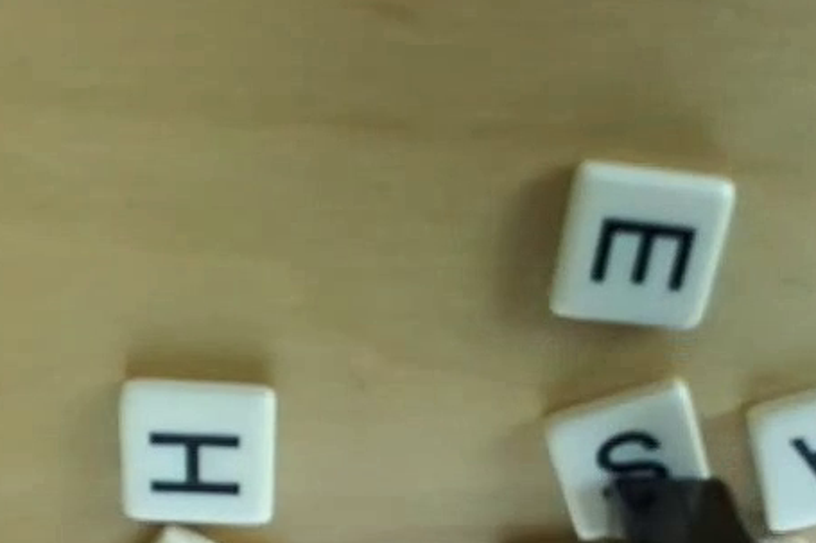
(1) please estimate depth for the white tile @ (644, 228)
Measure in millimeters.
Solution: 153 millimeters.
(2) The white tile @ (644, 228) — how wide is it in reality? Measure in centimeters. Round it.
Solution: 2 centimeters.
